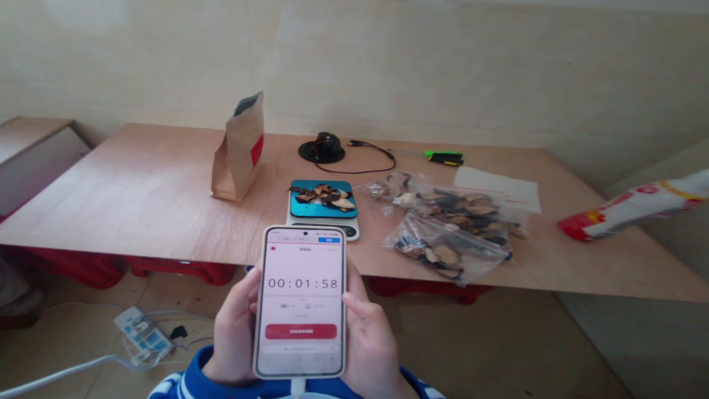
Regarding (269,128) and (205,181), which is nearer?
(205,181)

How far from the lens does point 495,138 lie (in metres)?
0.807

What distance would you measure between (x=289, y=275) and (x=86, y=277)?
3.428ft

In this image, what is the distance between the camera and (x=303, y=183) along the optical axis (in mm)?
506

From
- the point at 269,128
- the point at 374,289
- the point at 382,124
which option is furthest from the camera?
the point at 374,289

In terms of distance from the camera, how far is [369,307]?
19.9cm

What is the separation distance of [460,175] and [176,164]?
2.293 ft

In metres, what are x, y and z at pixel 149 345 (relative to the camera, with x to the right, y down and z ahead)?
(-0.625, 0.608, 0.624)

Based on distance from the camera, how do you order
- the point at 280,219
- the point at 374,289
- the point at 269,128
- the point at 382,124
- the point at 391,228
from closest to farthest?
the point at 280,219 → the point at 391,228 → the point at 269,128 → the point at 382,124 → the point at 374,289

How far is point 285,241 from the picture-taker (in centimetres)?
21.5

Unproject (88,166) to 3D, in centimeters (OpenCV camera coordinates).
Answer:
(-61.0, -10.3, 43.0)

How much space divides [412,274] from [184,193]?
0.476 meters

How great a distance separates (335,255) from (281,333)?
0.097m

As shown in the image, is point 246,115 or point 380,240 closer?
point 246,115

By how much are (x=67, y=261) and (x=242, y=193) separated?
27.97 inches

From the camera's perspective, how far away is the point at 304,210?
0.459 metres

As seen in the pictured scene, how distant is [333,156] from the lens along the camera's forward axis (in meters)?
0.649

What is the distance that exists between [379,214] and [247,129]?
0.328 meters

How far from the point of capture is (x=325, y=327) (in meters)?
0.213

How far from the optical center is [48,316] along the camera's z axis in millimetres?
611

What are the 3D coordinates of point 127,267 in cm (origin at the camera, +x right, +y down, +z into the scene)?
(-89.3, 36.5, 78.3)

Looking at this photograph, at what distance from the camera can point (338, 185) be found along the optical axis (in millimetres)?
526

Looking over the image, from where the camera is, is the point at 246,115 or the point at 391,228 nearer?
the point at 246,115
